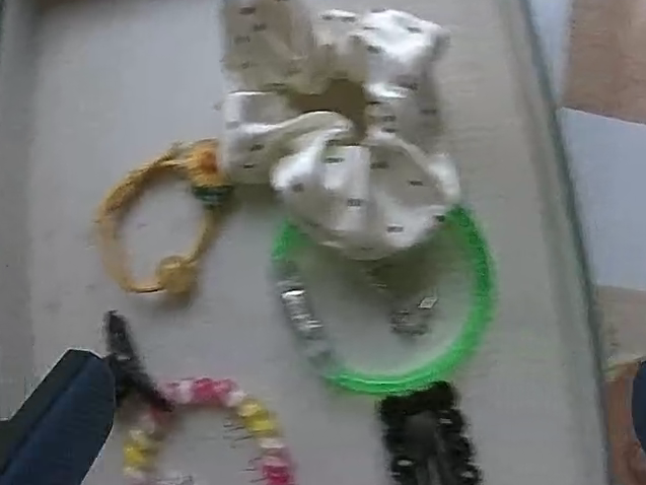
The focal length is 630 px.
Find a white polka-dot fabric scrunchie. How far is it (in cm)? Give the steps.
Pixel: (373, 195)
Edge pixels: (340, 11), (340, 254)
Apparent size = 254 - 11 = 243 px
Physical size: about 8.2 cm
Distance from the camera = focal length * physical size / apparent size = 630 * 8.2 / 243 = 21.3 cm
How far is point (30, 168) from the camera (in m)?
0.238
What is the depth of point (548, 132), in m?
0.204
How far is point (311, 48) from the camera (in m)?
0.203
